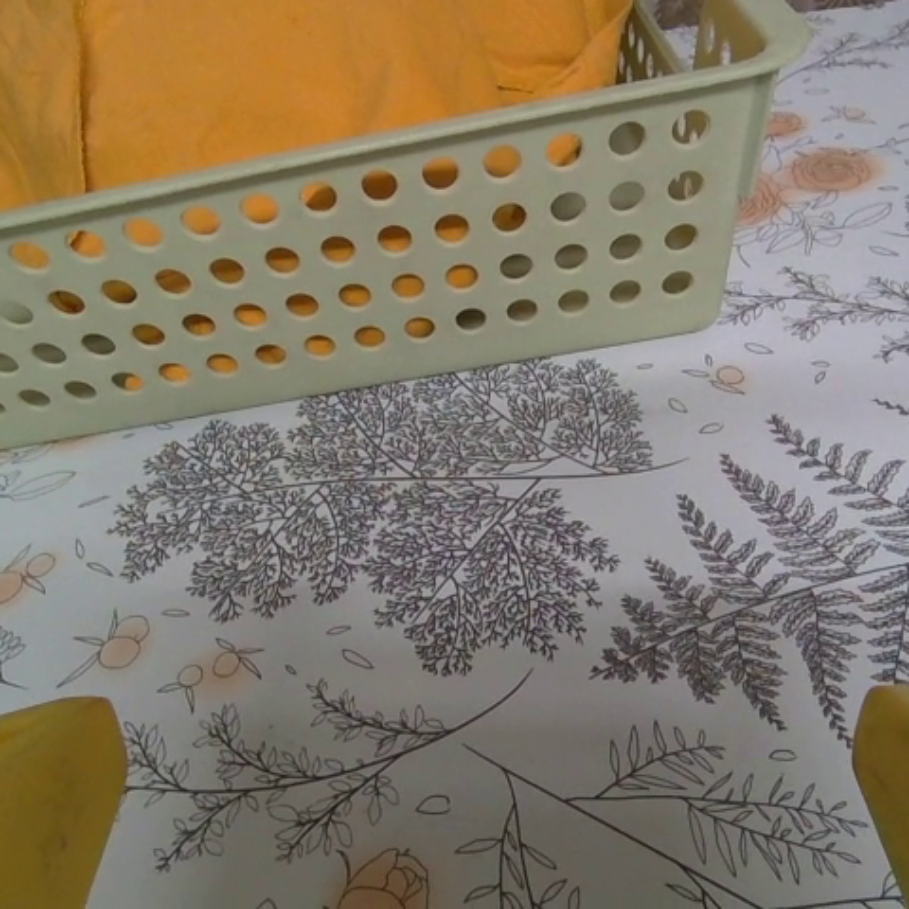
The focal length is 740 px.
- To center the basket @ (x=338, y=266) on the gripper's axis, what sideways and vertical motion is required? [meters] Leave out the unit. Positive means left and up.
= +0.038, +0.032
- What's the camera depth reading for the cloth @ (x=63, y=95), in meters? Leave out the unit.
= 0.227
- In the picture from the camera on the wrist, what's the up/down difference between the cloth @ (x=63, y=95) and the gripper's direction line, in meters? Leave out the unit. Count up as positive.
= +0.074
